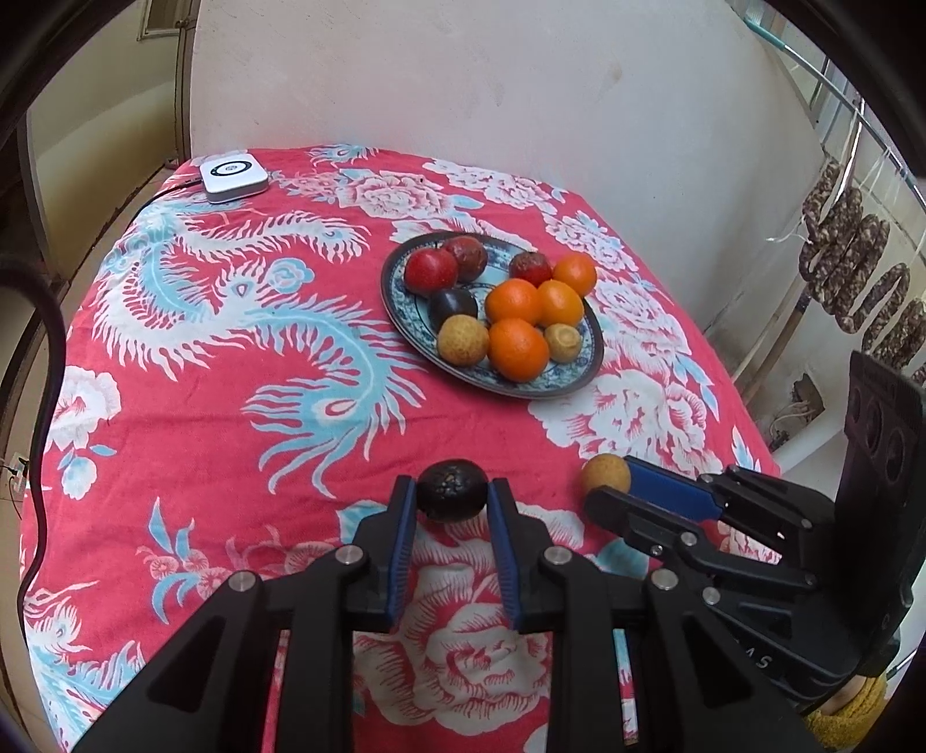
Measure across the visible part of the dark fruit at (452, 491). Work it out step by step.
Physical size ≈ 2.2 cm
Opposite edges: (452, 459), (452, 522)
Size in the image = 522 − 459 = 63 px
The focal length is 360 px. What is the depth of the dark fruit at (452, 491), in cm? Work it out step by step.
Depth = focal length × physical size ÷ size in the image = 360 × 2.2 ÷ 63 = 12.6 cm
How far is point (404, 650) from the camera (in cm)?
10.6
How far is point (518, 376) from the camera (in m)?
0.174
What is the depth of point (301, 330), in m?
0.176
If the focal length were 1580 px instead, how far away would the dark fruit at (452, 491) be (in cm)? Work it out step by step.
Depth = focal length × physical size ÷ size in the image = 1580 × 2.2 ÷ 63 = 55.2 cm
